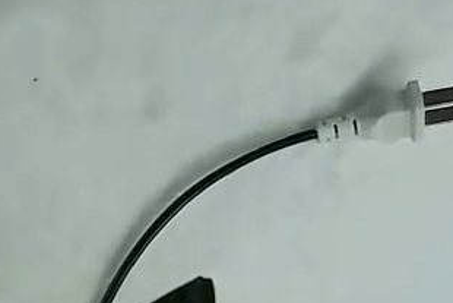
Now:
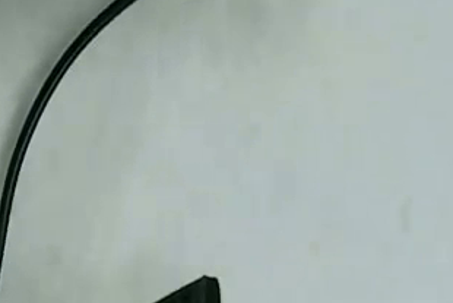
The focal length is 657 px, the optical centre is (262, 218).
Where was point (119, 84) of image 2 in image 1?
[217, 217]
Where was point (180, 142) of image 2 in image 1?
[251, 267]
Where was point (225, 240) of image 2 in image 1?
out of view
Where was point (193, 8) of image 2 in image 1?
[286, 174]
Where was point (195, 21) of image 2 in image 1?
[285, 184]
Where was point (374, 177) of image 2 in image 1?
out of view
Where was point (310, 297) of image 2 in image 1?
out of view
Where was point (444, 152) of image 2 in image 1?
out of view
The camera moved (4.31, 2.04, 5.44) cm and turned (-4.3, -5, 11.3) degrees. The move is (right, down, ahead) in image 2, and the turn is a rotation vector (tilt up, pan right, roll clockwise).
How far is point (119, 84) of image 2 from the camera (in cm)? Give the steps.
Match in image 1: (217, 217)
Lens distortion: small
With the camera's turn undone = (217, 217) rotated by (4.3, 5, -11.3) degrees = (270, 171)
Shift in x = 270 − 119 = 151 px
Pixels from centre = 270 − 262 = 8 px
Depth = (focal length × move right − pixels from centre × move ahead) / shift = (657 × 4.31 − 8 × 5.44) / 151 = (2831.67 − 43.52) / 151 = 2788.15 / 151 = 18.5 cm
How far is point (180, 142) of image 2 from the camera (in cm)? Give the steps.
Match in image 1: (251, 267)
Lens distortion: small
With the camera's turn undone = (251, 267) rotated by (4.3, 5, -11.3) degrees = (313, 214)
Shift in x = 313 − 180 = 133 px
Pixels from centre = 313 − 262 = 51 px
Depth = (focal length × move right − pixels from centre × move ahead) / shift = (657 × 4.31 − 51 × 5.44) / 133 = (2831.67 − 277.44) / 133 = 2554.23 / 133 = 19.2 cm
